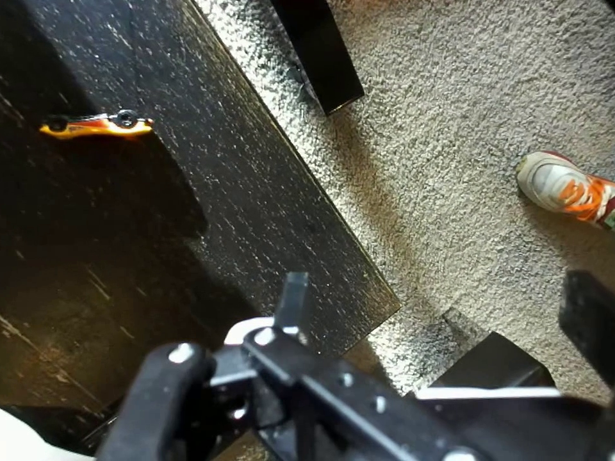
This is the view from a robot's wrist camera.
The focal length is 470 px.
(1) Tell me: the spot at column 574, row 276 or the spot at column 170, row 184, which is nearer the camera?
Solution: the spot at column 574, row 276
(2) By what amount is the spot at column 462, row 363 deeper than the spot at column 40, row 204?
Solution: 44.5 centimetres
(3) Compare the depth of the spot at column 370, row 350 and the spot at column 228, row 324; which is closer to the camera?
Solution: the spot at column 228, row 324
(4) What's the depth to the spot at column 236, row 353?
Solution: 11.7 centimetres
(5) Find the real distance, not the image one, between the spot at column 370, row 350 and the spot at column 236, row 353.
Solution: 91.5 centimetres
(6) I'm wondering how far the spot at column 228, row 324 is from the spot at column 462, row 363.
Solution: 54.5 centimetres
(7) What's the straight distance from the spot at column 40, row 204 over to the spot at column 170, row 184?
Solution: 9.5 centimetres
